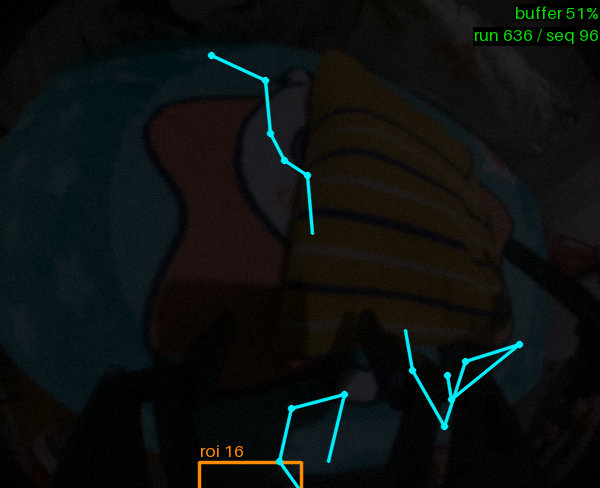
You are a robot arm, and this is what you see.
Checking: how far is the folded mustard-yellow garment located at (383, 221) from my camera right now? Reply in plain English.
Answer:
Its depth is about 129 millimeters.
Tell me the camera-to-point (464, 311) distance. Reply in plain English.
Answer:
133 millimeters, roughly.
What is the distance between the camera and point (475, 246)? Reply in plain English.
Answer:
Close to 146 millimeters.
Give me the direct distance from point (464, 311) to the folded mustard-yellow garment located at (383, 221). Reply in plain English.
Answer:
I get 95 millimeters.
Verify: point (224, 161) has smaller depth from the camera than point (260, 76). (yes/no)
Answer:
Yes
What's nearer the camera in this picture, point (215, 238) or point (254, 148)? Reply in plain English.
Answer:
The closer one is point (215, 238).
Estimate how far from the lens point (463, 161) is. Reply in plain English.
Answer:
184 millimeters.
